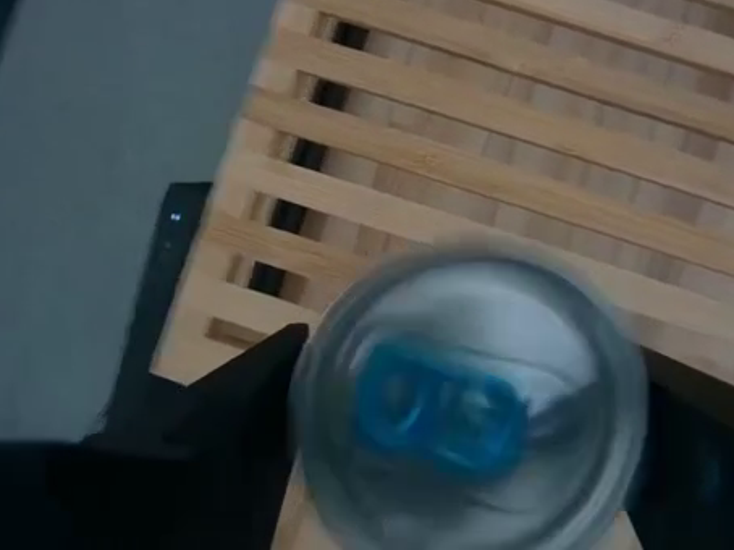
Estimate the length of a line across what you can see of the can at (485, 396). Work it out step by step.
True size ≈ 5.7 cm
Edge pixels: (291, 398), (645, 395)
Size in pixels = √((645 - 291)² + (398 - 395)²) = 354 px
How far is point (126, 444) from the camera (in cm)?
5.8
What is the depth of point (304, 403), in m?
0.082
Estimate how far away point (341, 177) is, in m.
0.213
